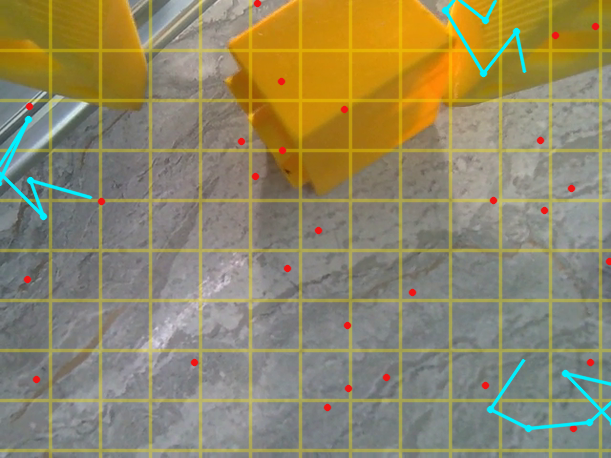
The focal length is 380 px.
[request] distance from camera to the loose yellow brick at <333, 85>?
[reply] It's 7.5cm away.
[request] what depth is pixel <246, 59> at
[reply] 8.0cm from the camera.
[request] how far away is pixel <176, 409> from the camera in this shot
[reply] Pixel <176, 409> sits about 9.5cm away.
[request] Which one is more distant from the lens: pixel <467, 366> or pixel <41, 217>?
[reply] I'd go with pixel <41, 217>.
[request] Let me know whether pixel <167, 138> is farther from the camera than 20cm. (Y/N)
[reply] N
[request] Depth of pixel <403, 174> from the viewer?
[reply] I'd estimate 10.0cm.
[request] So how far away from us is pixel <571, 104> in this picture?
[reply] It's about 9.6cm away.
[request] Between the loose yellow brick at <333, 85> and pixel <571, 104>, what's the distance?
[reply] Roughly 6.7cm in a straight line.
